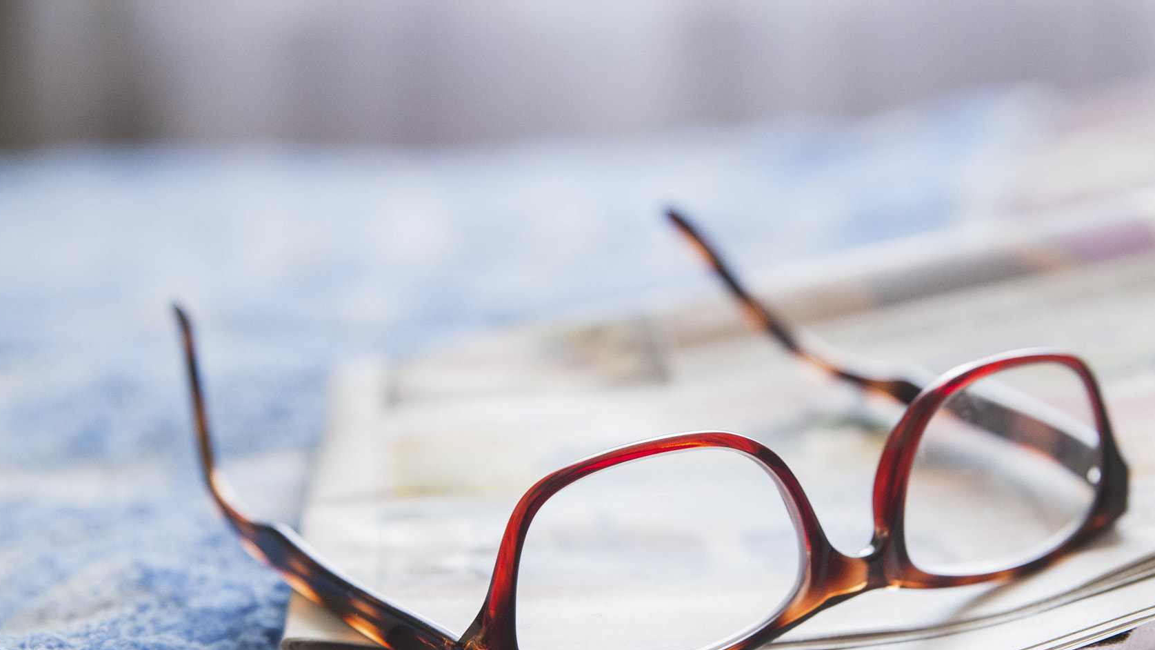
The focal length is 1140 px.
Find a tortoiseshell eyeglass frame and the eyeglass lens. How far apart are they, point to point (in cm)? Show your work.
Tortoiseshell eyeglass frame: at (818, 578), depth ≈ 18.4 cm
Eyeglass lens: at (654, 562), depth ≈ 20.7 cm
Offset in the image plane ≈ 2.7 cm
Depth offset = 20.7 - 18.4 = 2.3 cm
Distance = sqrt(offset in the image plane^2 + depth offset^2) = sqrt(2.7^2 + 2.3^2) = 3.5 cm
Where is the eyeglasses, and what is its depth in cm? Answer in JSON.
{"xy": [931, 522], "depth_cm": 21.3}
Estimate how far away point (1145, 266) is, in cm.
29.0
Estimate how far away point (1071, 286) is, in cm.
29.3
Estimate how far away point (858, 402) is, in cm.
27.1
